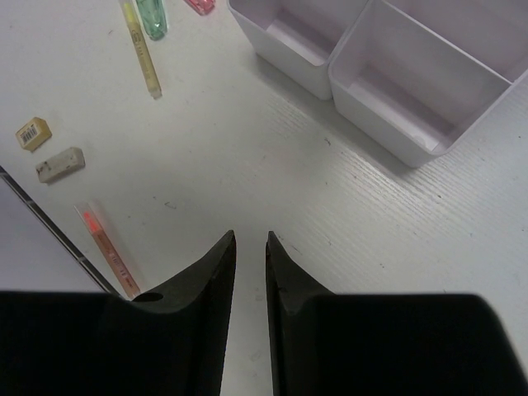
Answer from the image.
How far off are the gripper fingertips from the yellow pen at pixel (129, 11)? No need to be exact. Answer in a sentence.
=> The separation between the fingertips and the yellow pen at pixel (129, 11) measures 12 in.
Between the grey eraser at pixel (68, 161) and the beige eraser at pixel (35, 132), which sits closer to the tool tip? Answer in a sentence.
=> Of the grey eraser at pixel (68, 161) and the beige eraser at pixel (35, 132), the one closer to the gripper's fingertips is the grey eraser.
